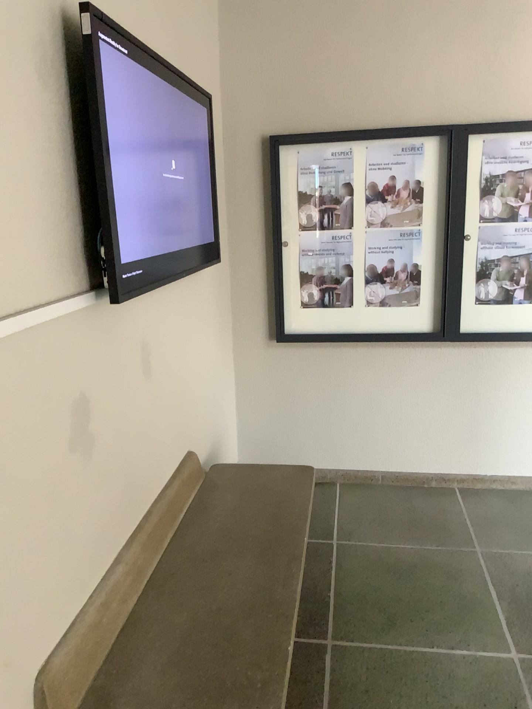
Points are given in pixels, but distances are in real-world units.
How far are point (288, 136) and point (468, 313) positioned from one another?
1.37 metres

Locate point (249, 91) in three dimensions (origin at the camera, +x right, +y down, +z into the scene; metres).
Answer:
(-0.08, -1.36, 3.14)

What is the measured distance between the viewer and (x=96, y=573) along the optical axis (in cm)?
169

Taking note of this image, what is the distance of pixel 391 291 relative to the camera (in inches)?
129

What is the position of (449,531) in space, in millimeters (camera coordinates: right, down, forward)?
(921, 927, 2959)

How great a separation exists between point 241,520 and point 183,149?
143cm

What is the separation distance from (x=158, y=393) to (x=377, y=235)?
1.62m

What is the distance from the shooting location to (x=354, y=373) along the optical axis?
3430mm

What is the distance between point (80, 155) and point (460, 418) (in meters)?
2.64

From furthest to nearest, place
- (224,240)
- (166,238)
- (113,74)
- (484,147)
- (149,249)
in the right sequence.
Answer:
(224,240), (484,147), (166,238), (149,249), (113,74)

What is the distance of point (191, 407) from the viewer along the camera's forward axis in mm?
2645

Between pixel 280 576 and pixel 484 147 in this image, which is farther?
pixel 484 147

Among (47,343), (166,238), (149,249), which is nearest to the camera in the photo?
(47,343)

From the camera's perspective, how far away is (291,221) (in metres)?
3.25

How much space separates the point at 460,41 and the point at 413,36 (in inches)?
9.2

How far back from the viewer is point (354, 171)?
316 centimetres

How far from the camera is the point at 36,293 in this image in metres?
1.35

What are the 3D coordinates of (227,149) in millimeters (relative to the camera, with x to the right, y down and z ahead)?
(-207, -1085, 3252)

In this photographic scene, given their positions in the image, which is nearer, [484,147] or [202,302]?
[202,302]

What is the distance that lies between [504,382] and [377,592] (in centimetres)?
146

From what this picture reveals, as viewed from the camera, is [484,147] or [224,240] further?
[224,240]

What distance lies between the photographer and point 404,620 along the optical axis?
2.34 metres

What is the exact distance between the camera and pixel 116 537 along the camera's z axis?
183cm
